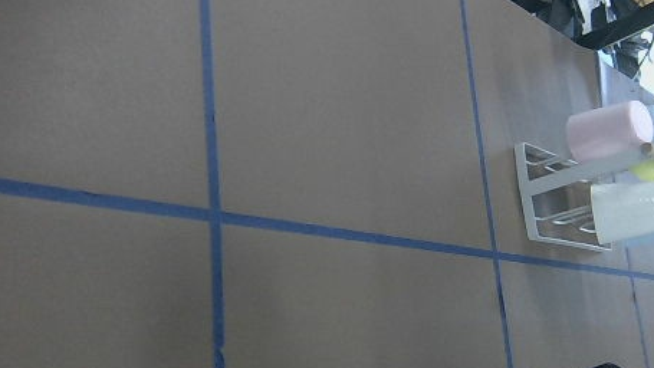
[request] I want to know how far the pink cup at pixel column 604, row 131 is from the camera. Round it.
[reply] 32 in.
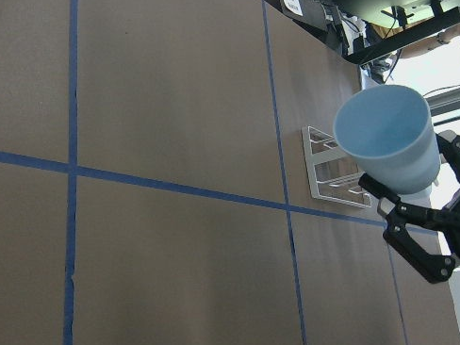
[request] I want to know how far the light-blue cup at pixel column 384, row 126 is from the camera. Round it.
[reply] 17 in.
